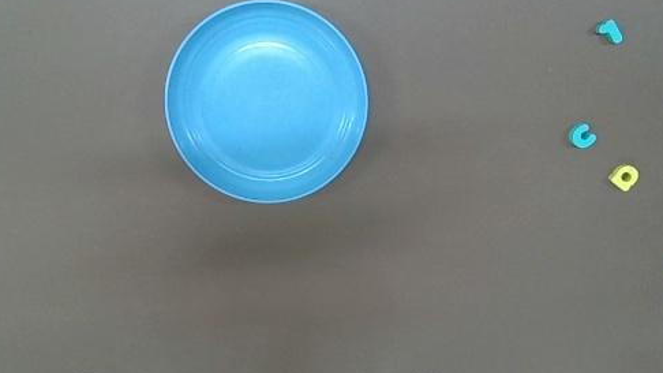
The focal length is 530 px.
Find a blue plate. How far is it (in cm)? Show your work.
Location: (268, 101)
Edge pixels: (165, 101), (367, 101)
Span in the image = 367 − 165 = 202 px
Physical span ≈ 19.6 cm
Distance from the camera = focal length × physical span ÷ span in the image = 530 × 19.6 ÷ 202 = 51.4 cm
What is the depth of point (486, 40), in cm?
52.3
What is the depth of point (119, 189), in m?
0.562
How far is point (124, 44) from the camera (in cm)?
51.8
